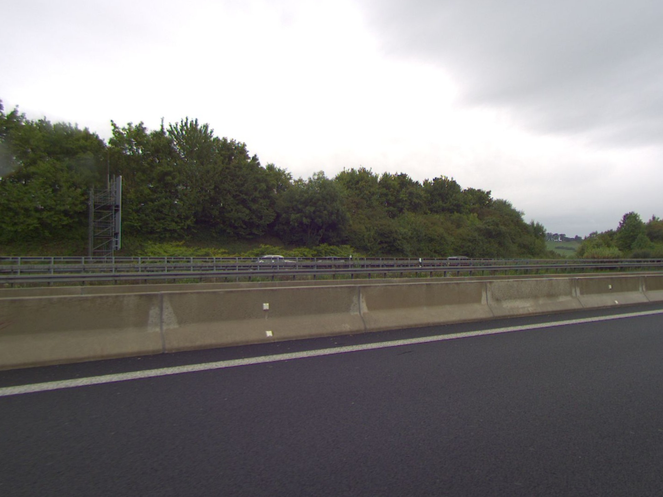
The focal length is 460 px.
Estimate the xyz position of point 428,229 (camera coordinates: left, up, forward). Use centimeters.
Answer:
(-1284, 244, 6101)

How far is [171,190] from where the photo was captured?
45.3 m

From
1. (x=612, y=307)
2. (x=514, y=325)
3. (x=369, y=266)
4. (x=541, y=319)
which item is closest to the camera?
(x=514, y=325)

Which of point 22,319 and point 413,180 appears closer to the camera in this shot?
point 22,319

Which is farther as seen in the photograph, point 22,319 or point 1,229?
point 1,229

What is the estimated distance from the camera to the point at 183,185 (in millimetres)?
44661

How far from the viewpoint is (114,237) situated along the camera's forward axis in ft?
123

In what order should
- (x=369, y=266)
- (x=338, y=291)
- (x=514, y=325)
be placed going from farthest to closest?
(x=369, y=266) > (x=514, y=325) > (x=338, y=291)

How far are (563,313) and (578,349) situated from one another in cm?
436

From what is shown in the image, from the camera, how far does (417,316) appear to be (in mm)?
8926

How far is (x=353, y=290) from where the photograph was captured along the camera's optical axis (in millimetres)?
8315

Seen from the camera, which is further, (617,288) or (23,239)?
(23,239)

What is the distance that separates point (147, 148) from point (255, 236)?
1413cm

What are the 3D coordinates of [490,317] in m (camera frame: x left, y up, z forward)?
(-3.34, -1.40, 9.78)

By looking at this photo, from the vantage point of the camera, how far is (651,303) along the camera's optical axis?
12865mm

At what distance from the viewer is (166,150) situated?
45.5 metres

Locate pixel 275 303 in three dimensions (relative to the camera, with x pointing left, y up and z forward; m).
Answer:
(0.91, -0.86, 7.40)

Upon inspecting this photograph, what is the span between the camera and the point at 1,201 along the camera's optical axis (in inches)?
1436

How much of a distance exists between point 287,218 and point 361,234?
9790mm

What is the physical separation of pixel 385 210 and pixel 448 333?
5796 cm

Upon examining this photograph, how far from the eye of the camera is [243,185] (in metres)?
47.1

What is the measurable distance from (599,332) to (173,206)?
41.2 meters

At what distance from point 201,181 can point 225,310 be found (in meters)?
39.2
